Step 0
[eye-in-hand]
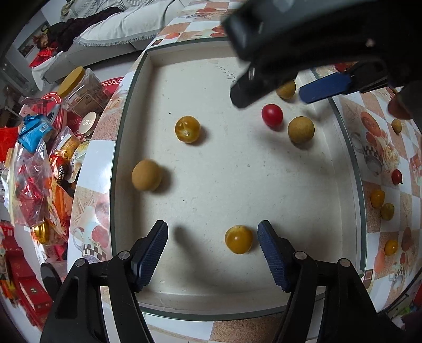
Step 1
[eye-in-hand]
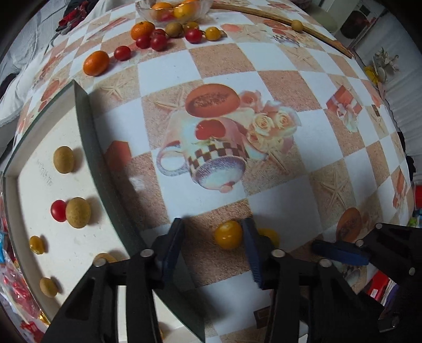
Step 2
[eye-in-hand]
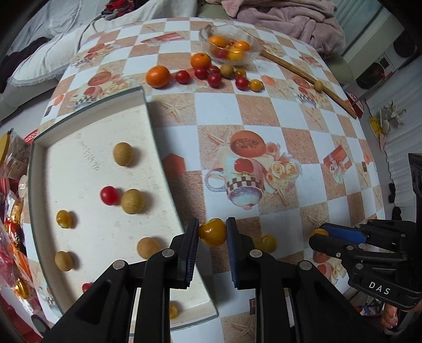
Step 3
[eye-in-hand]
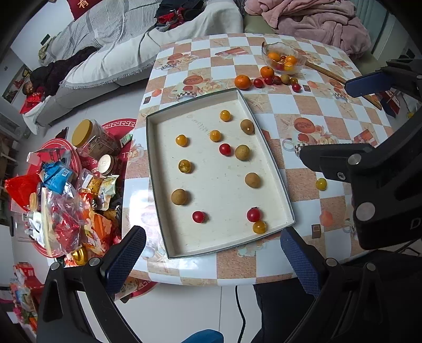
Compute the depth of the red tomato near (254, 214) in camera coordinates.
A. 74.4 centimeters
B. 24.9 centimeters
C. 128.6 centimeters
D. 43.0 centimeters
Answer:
B
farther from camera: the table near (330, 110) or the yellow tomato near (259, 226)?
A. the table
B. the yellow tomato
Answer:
A
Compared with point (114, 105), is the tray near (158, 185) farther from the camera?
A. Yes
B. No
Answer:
B
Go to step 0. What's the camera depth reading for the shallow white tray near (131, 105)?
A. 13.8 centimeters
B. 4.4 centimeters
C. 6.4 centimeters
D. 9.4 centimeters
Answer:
A
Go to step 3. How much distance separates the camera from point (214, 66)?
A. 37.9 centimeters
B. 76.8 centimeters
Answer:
A
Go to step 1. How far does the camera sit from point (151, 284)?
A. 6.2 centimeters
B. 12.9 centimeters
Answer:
A
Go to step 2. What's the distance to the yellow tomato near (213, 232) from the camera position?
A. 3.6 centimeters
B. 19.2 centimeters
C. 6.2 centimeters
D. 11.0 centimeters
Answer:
D
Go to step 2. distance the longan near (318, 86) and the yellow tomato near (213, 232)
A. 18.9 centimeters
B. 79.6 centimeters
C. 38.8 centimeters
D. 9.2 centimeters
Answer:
C
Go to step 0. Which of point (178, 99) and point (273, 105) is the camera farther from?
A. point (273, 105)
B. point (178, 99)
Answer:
B
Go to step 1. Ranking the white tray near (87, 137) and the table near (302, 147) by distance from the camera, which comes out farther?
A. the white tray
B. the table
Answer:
B
